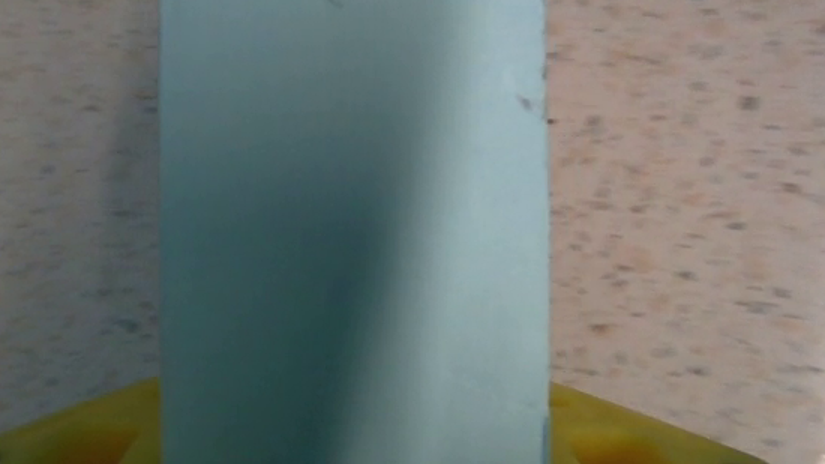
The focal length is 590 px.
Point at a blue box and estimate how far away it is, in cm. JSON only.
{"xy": [350, 156], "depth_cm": 5.8}
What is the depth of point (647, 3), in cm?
15.2
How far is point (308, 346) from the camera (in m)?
0.058
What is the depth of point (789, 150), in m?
0.143
